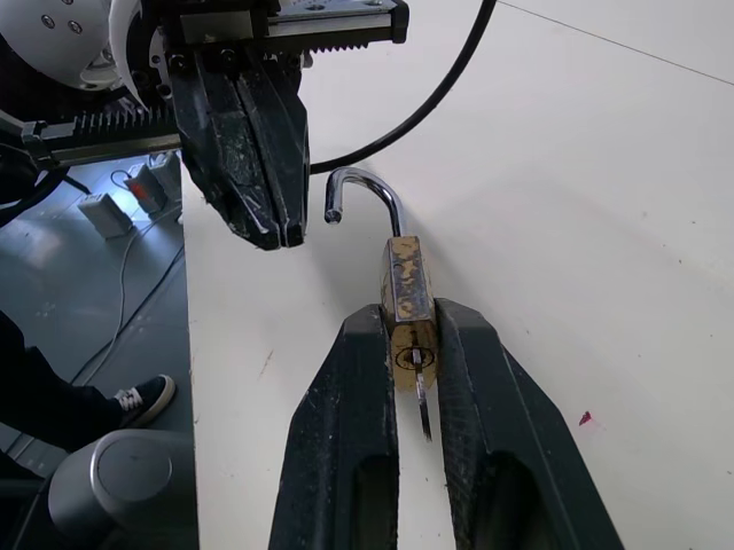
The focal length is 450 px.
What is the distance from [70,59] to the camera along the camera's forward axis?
179 millimetres

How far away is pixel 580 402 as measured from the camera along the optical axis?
188 millimetres

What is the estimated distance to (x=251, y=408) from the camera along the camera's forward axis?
0.772ft

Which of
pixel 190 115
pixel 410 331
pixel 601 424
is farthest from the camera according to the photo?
pixel 601 424

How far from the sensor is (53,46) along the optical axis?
174 millimetres

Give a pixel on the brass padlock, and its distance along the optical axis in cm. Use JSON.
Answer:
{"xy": [410, 288], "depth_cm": 9.7}

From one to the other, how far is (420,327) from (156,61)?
11.0cm

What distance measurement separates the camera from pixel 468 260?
0.258m

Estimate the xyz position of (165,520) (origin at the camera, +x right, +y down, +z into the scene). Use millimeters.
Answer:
(-147, 184, 335)

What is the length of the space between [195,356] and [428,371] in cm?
21.2

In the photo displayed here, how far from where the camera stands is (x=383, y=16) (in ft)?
0.464

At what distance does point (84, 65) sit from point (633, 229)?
274 millimetres

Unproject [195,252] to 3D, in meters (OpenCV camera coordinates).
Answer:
(-0.125, -0.017, 0.339)

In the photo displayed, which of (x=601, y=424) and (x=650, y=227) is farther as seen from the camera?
(x=650, y=227)

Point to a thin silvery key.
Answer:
(421, 403)

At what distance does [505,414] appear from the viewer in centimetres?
6.5

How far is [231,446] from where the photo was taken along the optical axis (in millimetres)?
224

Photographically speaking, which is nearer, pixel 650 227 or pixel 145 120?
pixel 145 120

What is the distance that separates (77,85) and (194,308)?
150 mm
